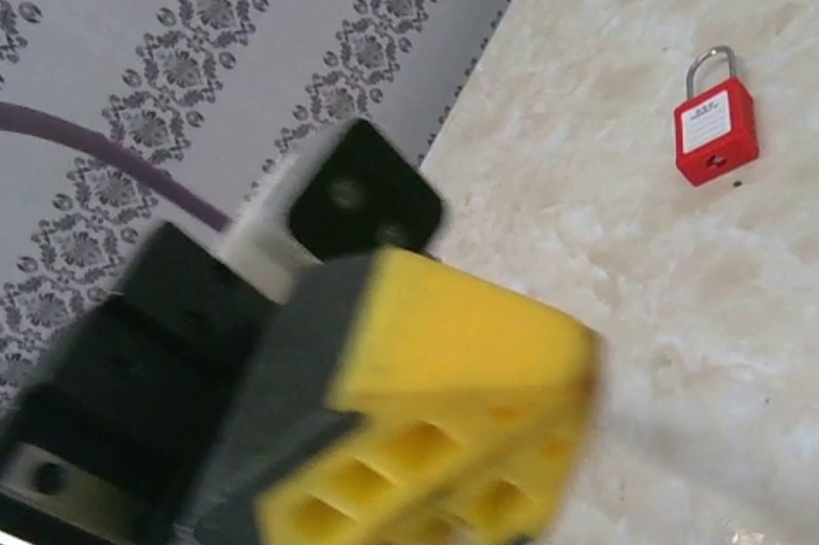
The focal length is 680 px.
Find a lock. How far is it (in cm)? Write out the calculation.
Position in the image: (714, 119)
Edge pixels: (674, 119), (753, 109)
Apparent size = sqrt((753 - 674)^2 + (119 - 109)^2) = 80 px
Actual size: about 4.2 cm
Distance = focal length * actual size / apparent size = 680 * 4.2 / 80 = 35.7 cm
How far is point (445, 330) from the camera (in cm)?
10.8
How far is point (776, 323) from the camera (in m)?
0.31
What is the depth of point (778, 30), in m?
0.38
